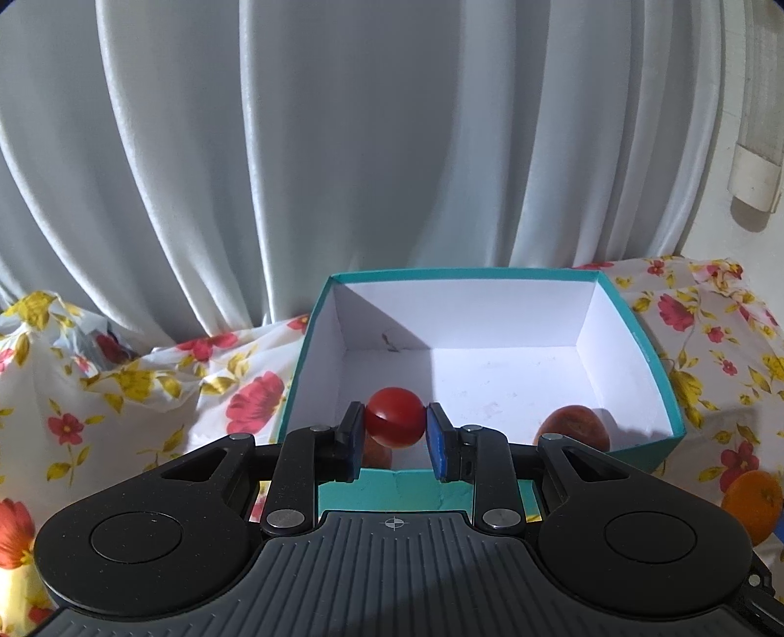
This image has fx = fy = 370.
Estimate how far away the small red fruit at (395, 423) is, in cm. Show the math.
Physical size ≈ 2.5 cm
Edges: (395, 387), (395, 449)
Apparent size = 449 - 387 = 62 px
Distance = focal length · physical size / apparent size = 370 · 2.5 / 62 = 14.9 cm
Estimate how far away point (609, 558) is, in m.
0.045
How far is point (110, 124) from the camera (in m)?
0.268
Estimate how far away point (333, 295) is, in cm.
37.2
